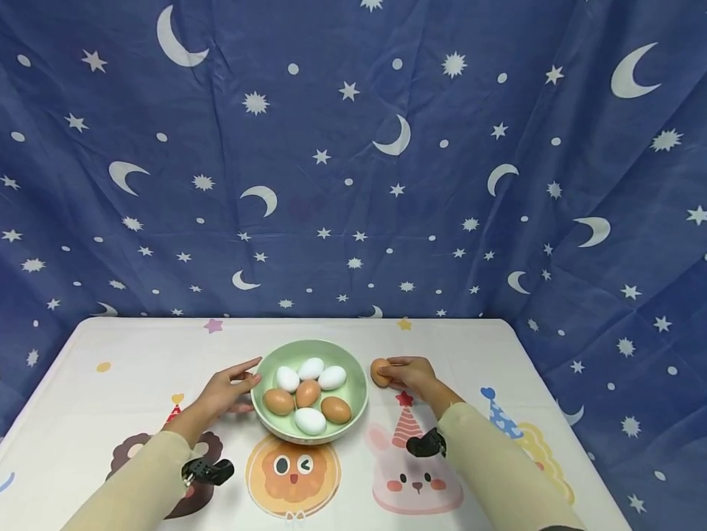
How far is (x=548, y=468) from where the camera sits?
2.102 feet

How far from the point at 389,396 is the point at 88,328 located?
672 millimetres

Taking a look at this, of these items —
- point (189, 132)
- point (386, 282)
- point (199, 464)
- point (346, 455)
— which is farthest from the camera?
point (386, 282)

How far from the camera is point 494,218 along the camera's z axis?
0.709 metres

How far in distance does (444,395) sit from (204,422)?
0.357 m

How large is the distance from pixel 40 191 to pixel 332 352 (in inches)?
23.18

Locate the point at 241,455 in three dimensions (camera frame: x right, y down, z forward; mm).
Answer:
(-187, 353, 575)

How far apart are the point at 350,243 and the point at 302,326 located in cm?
26.1

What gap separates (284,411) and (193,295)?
0.345 metres

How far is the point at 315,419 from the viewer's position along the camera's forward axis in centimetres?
61.0

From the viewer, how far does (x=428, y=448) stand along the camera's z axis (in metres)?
0.518

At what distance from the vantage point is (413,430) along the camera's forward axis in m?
0.651

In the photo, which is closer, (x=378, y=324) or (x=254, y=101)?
(x=254, y=101)

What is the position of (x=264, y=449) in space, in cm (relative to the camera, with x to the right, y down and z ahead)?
(-15.2, 34.7, 58.8)

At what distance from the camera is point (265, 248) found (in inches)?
26.45

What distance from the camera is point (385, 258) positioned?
2.431 feet

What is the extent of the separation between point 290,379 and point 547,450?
1.581 ft

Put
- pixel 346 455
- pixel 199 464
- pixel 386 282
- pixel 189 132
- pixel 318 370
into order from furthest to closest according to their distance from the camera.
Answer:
pixel 386 282, pixel 318 370, pixel 346 455, pixel 189 132, pixel 199 464

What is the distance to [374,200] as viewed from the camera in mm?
631

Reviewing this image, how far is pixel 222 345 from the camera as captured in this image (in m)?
0.731

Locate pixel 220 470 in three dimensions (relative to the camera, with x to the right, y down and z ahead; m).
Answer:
(-0.175, 0.300, 0.452)

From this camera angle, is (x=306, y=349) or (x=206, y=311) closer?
(x=306, y=349)

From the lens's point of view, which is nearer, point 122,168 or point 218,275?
point 122,168
